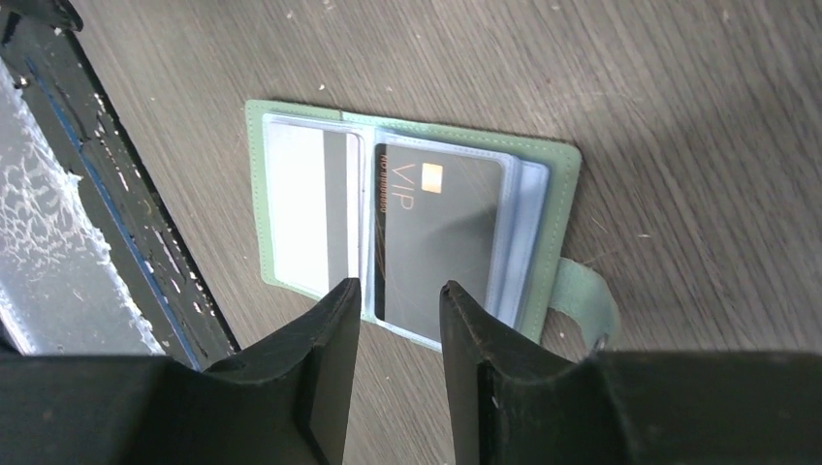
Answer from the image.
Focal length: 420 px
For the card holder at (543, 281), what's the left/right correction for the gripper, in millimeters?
Right: 55 millimeters.
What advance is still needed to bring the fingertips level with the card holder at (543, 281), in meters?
Approximately 0.008 meters.
